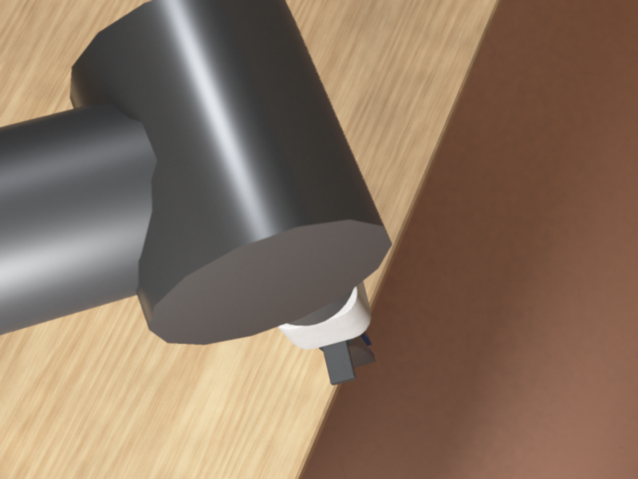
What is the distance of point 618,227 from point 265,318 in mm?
1251

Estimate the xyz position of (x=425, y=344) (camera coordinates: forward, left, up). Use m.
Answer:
(1.594, -0.136, -0.134)

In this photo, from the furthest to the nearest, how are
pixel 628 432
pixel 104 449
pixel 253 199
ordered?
pixel 628 432, pixel 104 449, pixel 253 199

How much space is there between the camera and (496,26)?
5.842 feet

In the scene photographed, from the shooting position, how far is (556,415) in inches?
61.38

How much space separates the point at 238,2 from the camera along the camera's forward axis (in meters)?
0.453

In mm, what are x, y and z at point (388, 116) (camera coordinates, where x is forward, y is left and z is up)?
(953, -53, 93)

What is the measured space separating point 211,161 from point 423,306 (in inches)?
47.61

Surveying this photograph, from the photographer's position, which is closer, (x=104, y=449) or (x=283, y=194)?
(x=283, y=194)

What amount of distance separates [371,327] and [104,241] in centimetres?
118.8

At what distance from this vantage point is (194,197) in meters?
0.421

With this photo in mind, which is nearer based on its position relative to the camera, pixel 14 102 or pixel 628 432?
pixel 14 102

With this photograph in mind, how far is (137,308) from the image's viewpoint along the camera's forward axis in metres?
0.890

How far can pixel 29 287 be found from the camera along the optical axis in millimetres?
425

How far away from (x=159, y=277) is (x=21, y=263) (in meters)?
0.046

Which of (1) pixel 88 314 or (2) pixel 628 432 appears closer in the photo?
(1) pixel 88 314

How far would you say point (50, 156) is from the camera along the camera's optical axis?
1.400 ft

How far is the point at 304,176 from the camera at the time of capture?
1.394ft

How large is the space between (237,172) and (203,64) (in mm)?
44

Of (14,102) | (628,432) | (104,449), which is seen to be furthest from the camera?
(628,432)

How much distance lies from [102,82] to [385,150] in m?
0.507

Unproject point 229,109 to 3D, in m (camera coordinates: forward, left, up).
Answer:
(0.430, 0.031, 0.045)

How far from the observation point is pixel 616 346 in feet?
5.233
